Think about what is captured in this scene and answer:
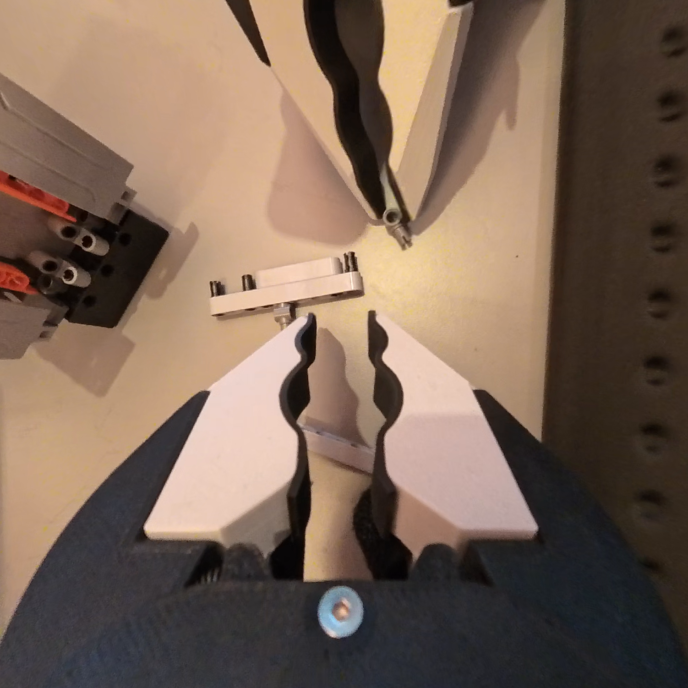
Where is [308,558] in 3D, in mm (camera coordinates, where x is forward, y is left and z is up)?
(159, 15, -95)

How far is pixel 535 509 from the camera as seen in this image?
2.57 inches

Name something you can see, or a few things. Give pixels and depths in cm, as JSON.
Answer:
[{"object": "plain cream tabletop", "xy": [142, 35], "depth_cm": 19.4}]

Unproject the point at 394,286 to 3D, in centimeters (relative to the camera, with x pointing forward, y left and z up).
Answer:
(16.0, -2.2, 2.4)

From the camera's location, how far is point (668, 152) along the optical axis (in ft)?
0.41

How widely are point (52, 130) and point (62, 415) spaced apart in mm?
137

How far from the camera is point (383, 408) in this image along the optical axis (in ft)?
0.36

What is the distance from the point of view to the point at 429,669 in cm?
4.3

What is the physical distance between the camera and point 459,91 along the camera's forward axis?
16.0cm

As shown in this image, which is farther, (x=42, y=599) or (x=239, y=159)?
(x=239, y=159)

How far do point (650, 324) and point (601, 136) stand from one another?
6.8 centimetres

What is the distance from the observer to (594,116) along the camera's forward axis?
0.439 feet

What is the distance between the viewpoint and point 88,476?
0.605 ft

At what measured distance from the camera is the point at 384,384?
102 millimetres

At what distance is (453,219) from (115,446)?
192mm

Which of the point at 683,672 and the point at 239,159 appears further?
the point at 239,159

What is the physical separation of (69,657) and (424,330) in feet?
0.45
